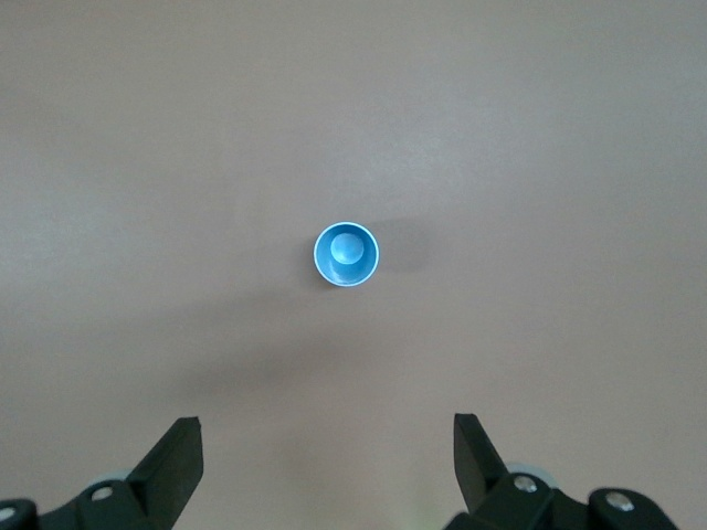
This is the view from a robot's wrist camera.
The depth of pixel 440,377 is 642 millimetres.
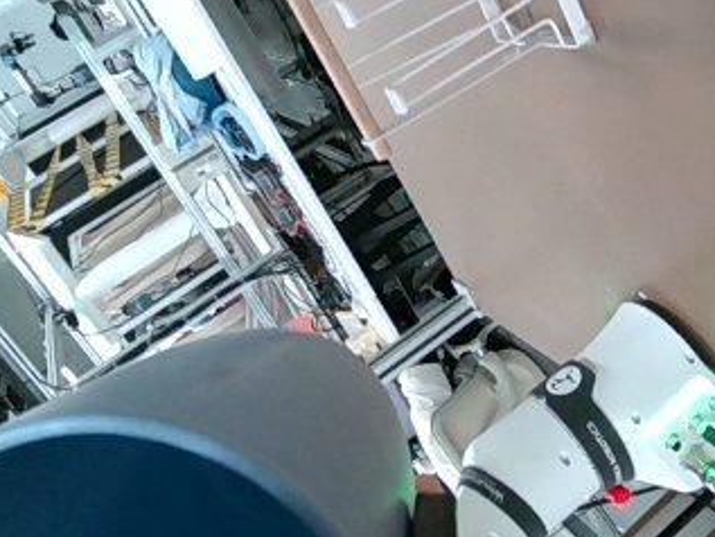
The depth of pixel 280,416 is 143 millimetres.
